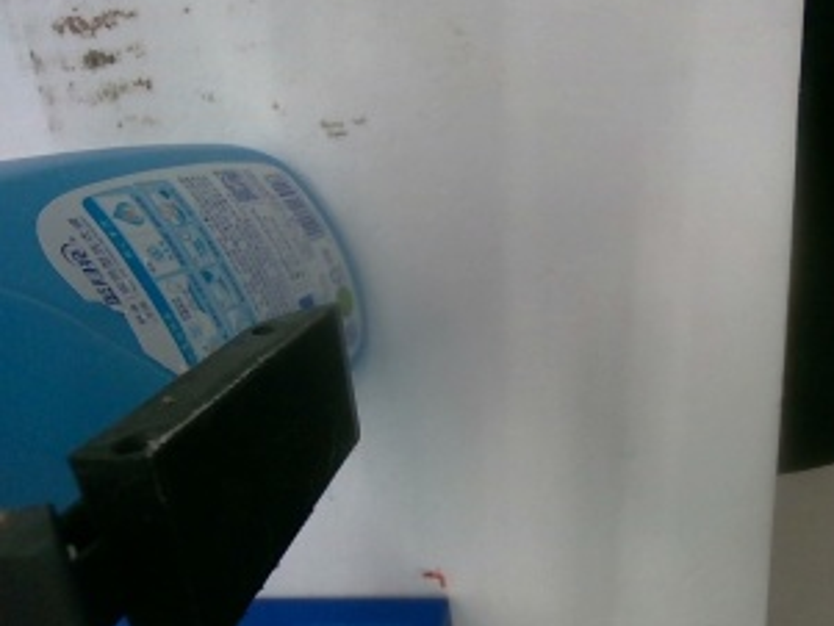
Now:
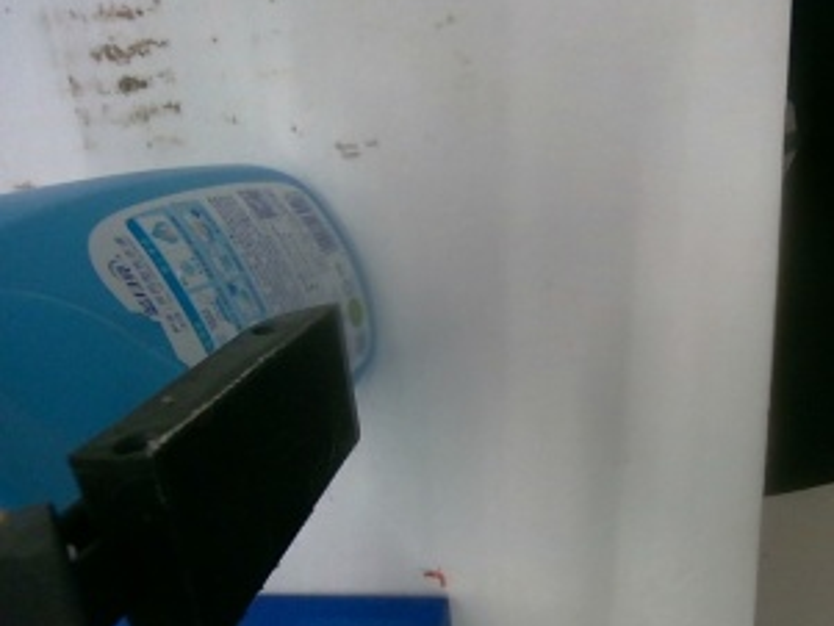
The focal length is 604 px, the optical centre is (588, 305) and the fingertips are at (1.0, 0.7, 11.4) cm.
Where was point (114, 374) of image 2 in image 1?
[69, 370]
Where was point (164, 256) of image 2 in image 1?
[128, 240]
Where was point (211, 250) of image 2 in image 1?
[183, 234]
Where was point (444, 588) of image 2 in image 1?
[444, 589]
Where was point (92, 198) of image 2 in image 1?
[43, 174]
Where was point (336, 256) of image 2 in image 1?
[323, 242]
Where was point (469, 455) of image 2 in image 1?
[468, 451]
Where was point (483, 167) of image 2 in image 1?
[478, 146]
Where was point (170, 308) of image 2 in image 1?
[134, 297]
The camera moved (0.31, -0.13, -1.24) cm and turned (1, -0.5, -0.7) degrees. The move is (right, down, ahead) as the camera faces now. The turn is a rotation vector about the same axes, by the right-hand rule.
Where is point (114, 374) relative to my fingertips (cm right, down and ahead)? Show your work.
In image 1: (69, 370)
Lens distortion: small
With the camera's turn undone = (69, 370) rotated by (-1, 0.5, 0.7) degrees = (76, 374)
Parallax in x = 76 - 114 = -38 px
Pixels from centre = 76 - 588 = -512 px
Depth = (focal length × move right - pixels from centre × move ahead) / parallax = (604 × 0.31 - (-512) × (-1.24)) / (-38) = (187.24 - 634.88) / (-38) = -447.64 / (-38) = 11.8 cm
Right of the camera = (x - centre x) × depth / focal length = (114 - 588) × 11.8 / 604 = -9.3 cm
Down from the camera = (y - centre y) × depth / focal length = (374 - 305) × 11.8 / 604 = 1.3 cm
From the fingertips = (right, down, depth) - fingertips = (-9.3, 1.3, 11.8) - (1.0, 0.7, 11.4) = (-10.3, 0.6, 0.4) cm
Would closing now pinch that exact spot? no
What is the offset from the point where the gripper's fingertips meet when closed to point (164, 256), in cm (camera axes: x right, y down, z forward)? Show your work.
In image 1: (128, 240)
Lens distortion: small
With the camera's turn undone = (128, 240) rotated by (-1, 0.5, 0.7) degrees = (138, 246)
Parallax in x = 138 - 164 = -26 px
Pixels from centre = 138 - 588 = -450 px
Depth = (focal length × move right - pixels from centre × move ahead) / parallax = (604 × 0.31 - (-450) × (-1.24)) / (-26) = (187.24 - 558) / (-26) = -370.76 / (-26) = 14.3 cm
Right of the camera = (x - centre x) × depth / focal length = (164 - 588) × 14.3 / 604 = -10.0 cm
Down from the camera = (y - centre y) × depth / focal length = (256 - 305) × 14.3 / 604 = -1.2 cm
From the fingertips = (right, down, depth) - fingertips = (-10.0, -1.2, 14.3) - (1.0, 0.7, 11.4) = (-11.0, -1.9, 2.9) cm
Would closing now pinch that exact spot? no
